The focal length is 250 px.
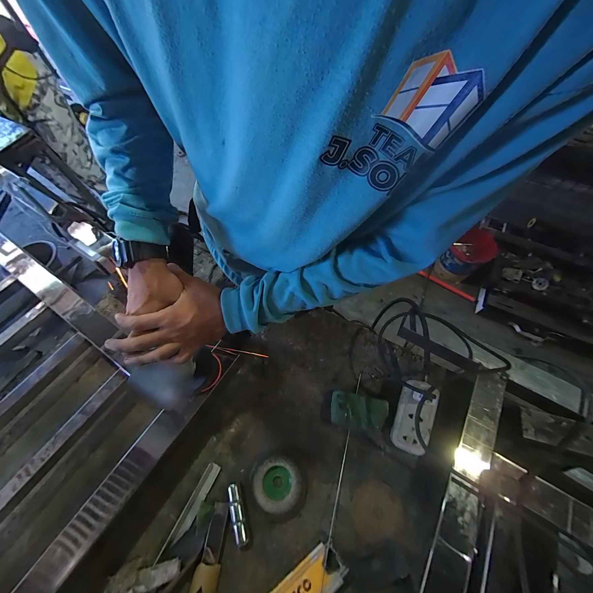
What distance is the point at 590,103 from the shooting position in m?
0.14

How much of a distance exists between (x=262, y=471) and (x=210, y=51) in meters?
0.53

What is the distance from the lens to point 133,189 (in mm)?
320

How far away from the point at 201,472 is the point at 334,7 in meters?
0.58

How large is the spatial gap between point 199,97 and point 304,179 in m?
0.11

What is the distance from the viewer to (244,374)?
0.52 metres

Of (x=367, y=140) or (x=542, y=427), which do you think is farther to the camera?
(x=542, y=427)

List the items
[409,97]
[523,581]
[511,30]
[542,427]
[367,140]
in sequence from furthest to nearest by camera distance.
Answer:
[542,427]
[523,581]
[367,140]
[409,97]
[511,30]

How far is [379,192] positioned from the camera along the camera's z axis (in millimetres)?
204

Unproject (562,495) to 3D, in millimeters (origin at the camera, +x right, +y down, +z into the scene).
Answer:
(385, 288, 364)

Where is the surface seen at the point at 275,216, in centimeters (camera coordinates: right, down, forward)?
(-2.2, -8.4, 26.4)

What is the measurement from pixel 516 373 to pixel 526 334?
1.26 m

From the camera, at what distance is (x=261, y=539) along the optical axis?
1.312ft

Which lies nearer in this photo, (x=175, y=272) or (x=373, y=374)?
(x=175, y=272)

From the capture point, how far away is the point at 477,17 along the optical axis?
124 mm

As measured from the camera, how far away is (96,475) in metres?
0.44

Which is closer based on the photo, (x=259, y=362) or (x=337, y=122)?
(x=337, y=122)

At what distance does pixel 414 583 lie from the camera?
35.5cm

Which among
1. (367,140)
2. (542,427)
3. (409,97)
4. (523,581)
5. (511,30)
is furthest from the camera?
(542,427)

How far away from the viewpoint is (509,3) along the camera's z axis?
116 mm

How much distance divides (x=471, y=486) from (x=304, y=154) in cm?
50.0

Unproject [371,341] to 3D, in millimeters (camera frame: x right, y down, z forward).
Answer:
(164, 98, 547)

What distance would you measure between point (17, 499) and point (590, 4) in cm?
76.4
